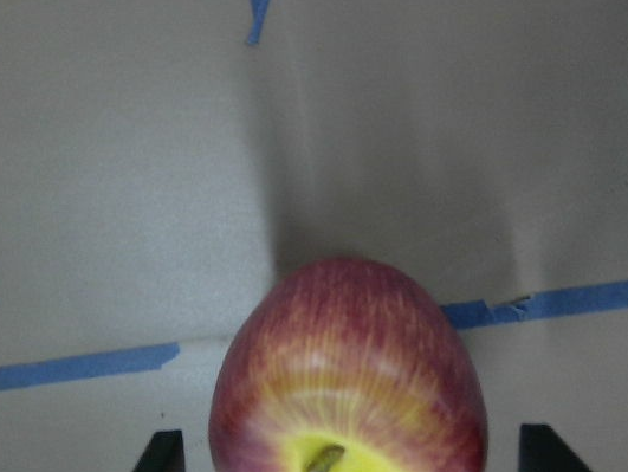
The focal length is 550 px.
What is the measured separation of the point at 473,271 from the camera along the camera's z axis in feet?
0.600

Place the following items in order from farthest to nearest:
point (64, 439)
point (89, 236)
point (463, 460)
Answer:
point (64, 439) > point (89, 236) > point (463, 460)

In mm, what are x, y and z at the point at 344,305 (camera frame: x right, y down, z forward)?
(8, 18, 139)

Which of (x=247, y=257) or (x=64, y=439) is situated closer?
(x=247, y=257)

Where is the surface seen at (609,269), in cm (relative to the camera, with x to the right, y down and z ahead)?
(9.6, 1.1, 17.9)

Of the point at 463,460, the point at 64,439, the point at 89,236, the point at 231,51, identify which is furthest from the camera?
the point at 64,439

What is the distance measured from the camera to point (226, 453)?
13.8cm

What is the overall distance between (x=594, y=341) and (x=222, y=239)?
13.0 centimetres

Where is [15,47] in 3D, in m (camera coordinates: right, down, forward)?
(-0.095, -0.060, 0.175)

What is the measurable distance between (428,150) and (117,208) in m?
0.105

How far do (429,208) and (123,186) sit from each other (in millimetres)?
102

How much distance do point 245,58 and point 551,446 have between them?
5.35 inches

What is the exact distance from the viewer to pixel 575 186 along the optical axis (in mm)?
172

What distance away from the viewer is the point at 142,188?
0.184 metres

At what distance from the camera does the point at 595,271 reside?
17.9 cm

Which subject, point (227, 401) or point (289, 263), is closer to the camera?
point (227, 401)

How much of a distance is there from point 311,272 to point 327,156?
3.9cm

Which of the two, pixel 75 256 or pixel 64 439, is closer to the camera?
pixel 75 256

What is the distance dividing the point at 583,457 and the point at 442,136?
0.128 m

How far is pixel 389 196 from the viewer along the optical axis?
178 mm

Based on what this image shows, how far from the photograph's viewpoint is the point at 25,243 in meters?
0.193

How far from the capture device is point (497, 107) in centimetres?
16.8

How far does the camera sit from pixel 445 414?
0.129 m
